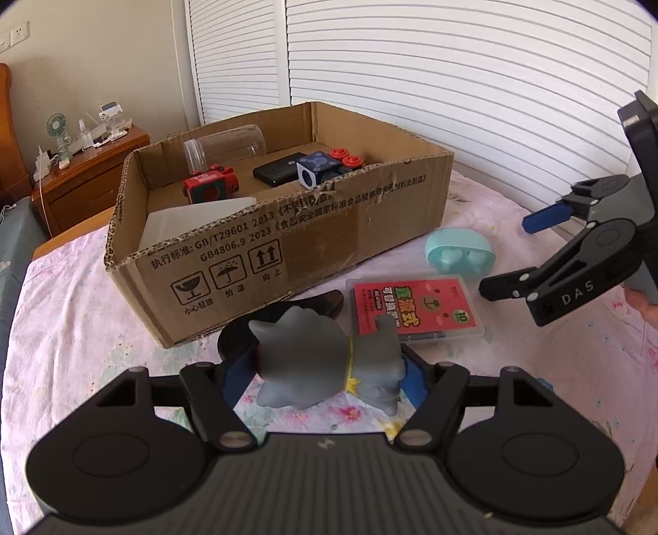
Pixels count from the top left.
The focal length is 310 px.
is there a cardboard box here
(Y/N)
Y
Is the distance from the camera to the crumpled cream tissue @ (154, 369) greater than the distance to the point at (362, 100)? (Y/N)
I can't find the crumpled cream tissue in this picture.
